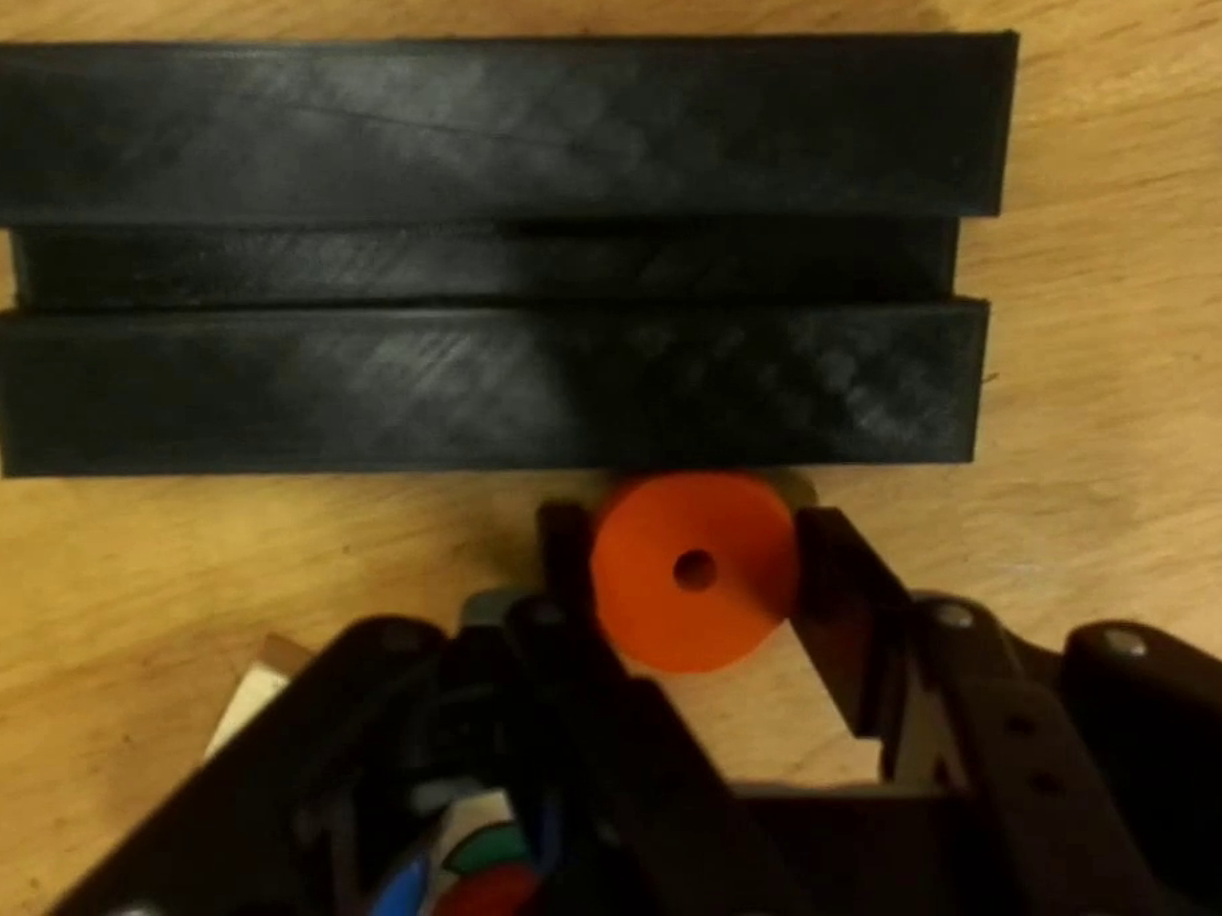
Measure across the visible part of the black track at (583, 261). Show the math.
Physical span: about 14.7 cm
Opposite edges: (18, 268), (952, 257)
Apparent span = sqrt((952 - 18)^2 + (268 - 257)^2) = 934 px
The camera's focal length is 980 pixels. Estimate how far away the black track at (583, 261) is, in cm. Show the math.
Depth = focal length * physical span / apparent span = 980 * 14.7 / 934 = 15.4 cm
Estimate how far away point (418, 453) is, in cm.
15.1
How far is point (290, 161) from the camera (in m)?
0.139
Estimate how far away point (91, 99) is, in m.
0.137
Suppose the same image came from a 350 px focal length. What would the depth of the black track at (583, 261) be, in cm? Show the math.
Depth = focal length * physical span / apparent span = 350 * 14.7 / 934 = 5.5 cm
